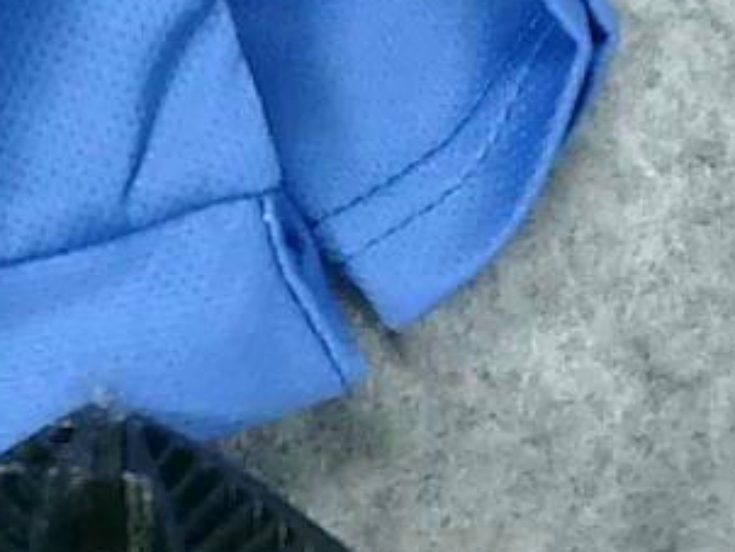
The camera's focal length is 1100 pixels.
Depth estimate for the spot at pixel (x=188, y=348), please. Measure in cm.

Looks like 12.7 cm.

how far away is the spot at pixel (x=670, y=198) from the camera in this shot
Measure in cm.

The depth is 14.9 cm.

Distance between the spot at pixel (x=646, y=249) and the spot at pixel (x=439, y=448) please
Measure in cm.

About 3.7 cm.

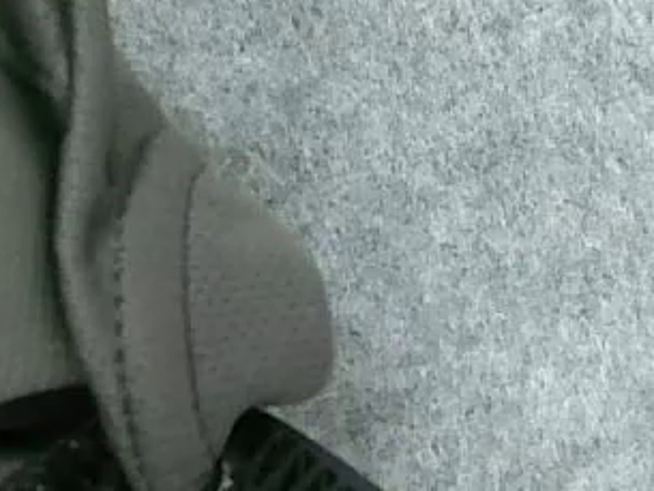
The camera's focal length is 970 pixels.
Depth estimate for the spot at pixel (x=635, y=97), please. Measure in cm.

Looks like 21.7 cm.

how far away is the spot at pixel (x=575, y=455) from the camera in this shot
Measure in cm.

The depth is 19.3 cm.

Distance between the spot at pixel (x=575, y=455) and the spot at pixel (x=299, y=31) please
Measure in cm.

About 9.7 cm.

